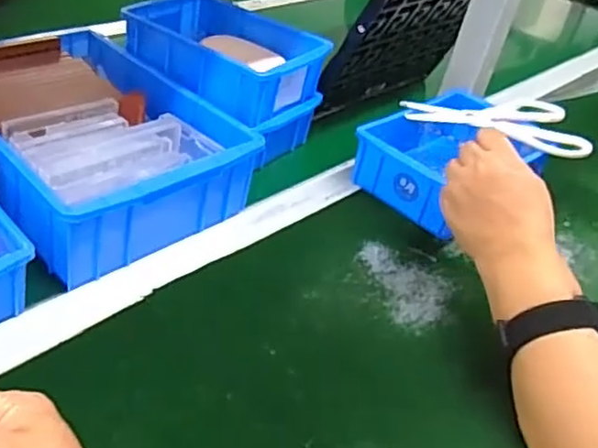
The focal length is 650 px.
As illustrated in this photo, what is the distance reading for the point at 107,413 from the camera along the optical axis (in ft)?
1.33

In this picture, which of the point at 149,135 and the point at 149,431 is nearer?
the point at 149,431

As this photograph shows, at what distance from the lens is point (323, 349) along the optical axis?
491mm

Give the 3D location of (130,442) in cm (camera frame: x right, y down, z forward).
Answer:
(-10.1, 12.9, 39.3)

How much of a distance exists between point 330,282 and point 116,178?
0.20m

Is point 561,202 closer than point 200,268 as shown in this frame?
No

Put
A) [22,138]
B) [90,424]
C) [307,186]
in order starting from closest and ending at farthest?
[90,424]
[22,138]
[307,186]

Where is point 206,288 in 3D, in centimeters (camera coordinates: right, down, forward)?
(-7.4, 4.9, 51.1)

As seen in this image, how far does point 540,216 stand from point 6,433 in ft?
1.27

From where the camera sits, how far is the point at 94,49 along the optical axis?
2.198ft

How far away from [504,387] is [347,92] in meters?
0.41

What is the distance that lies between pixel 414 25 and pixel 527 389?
44.5 centimetres

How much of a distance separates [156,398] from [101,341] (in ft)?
0.21

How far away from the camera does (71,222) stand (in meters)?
0.44

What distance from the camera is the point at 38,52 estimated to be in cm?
62.5

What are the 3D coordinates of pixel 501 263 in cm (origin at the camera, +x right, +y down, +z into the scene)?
(14.5, 2.7, 50.0)

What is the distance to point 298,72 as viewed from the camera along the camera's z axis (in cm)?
64.4

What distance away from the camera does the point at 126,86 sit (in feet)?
2.10

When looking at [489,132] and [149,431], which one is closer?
[149,431]

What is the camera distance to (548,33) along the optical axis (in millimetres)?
2477

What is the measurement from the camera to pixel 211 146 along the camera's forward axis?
0.58 meters

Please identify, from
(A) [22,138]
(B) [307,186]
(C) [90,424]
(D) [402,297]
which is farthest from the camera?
(B) [307,186]

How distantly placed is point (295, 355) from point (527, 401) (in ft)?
0.50
